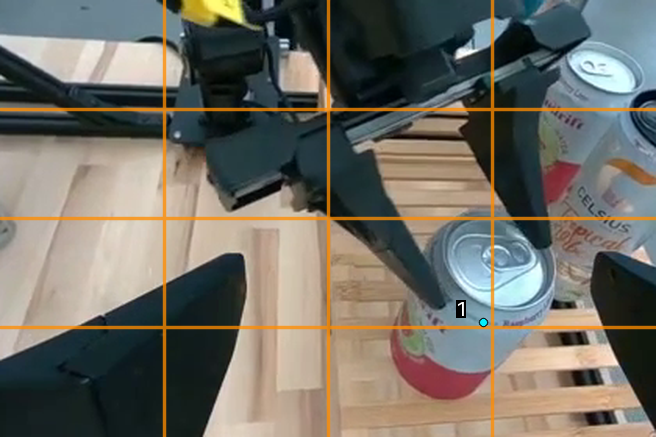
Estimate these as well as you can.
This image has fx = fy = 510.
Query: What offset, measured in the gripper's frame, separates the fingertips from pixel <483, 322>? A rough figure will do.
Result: Right by 4 centimetres, then down by 8 centimetres, then forward by 9 centimetres
